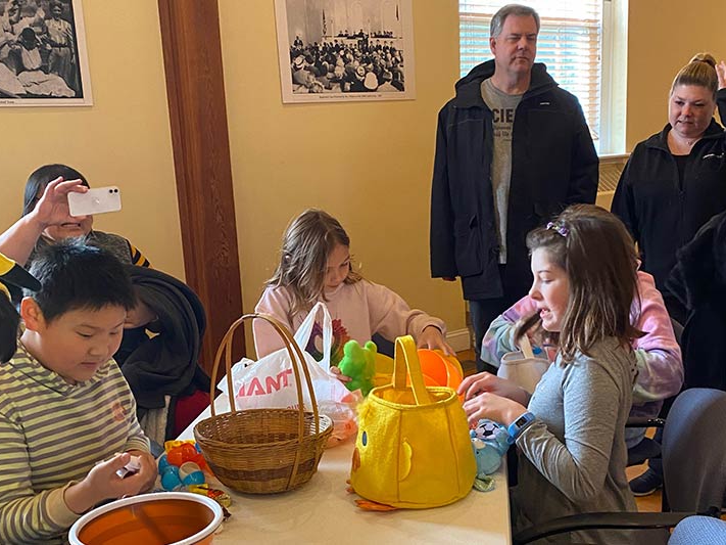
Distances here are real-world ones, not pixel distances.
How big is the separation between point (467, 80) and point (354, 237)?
3.65 ft

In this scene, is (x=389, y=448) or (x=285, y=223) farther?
(x=285, y=223)

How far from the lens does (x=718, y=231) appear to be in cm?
208

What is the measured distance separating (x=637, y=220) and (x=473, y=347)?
1.51 meters

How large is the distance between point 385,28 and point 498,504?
9.20 ft

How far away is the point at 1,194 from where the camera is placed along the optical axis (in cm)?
267

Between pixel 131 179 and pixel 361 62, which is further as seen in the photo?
pixel 361 62

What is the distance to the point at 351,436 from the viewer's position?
149 centimetres

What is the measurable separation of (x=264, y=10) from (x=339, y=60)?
43cm

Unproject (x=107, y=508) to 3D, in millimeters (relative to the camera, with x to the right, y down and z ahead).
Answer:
(-350, 323, 988)

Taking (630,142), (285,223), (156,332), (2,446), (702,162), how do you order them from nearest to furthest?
(2,446) → (156,332) → (702,162) → (285,223) → (630,142)

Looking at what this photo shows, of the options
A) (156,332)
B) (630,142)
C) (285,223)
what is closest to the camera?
(156,332)

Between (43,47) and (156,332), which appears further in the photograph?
(43,47)

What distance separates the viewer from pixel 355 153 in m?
3.55

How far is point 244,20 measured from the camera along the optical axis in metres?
3.12

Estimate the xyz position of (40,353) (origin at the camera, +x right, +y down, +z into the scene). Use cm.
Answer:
(-54, 14, 122)

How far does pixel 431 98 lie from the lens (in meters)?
3.74

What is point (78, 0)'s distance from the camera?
271cm

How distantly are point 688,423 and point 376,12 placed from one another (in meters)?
2.61

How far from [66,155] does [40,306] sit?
1.77 m

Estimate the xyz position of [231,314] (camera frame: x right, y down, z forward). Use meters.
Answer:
(-0.58, 0.18, 3.18)

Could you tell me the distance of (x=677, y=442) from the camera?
1454mm

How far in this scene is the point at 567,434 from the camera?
1.29 metres
